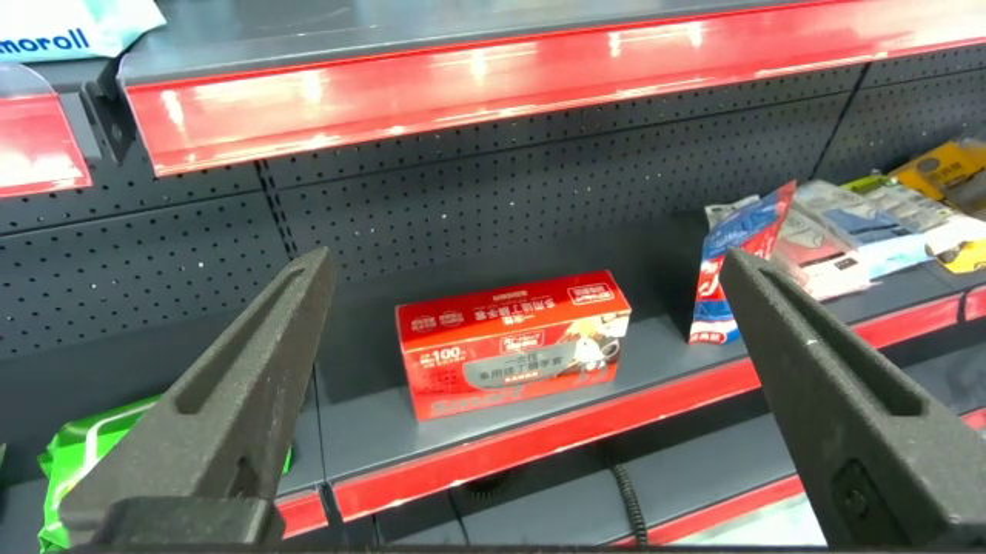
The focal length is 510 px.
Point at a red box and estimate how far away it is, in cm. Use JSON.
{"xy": [504, 345], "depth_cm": 51.5}
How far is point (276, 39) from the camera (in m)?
0.262
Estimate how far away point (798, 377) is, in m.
0.097
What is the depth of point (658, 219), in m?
0.841
